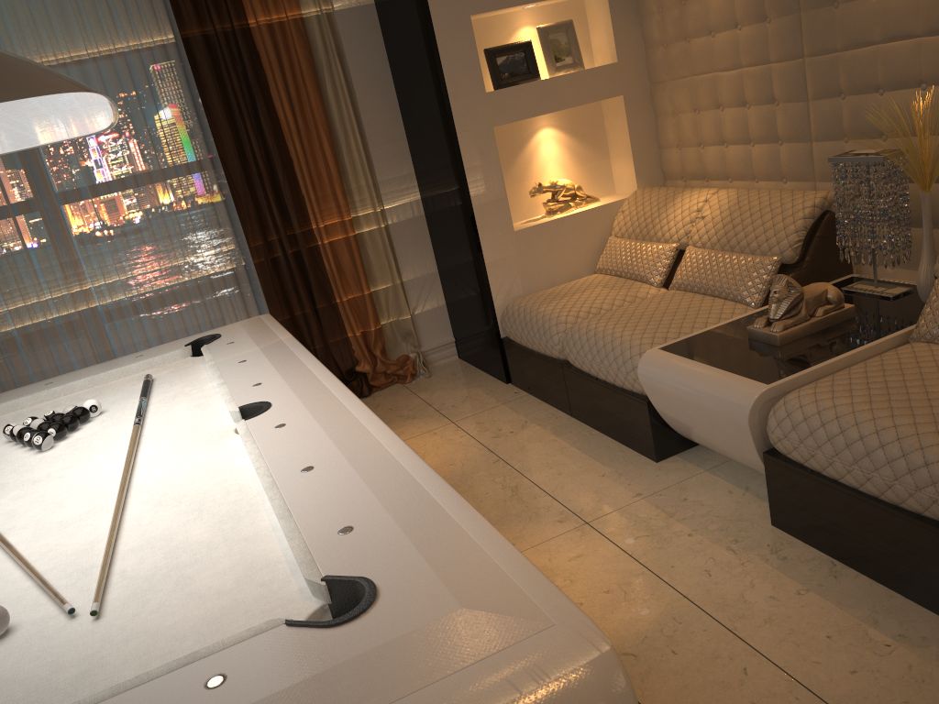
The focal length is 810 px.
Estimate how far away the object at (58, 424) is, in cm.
252.1
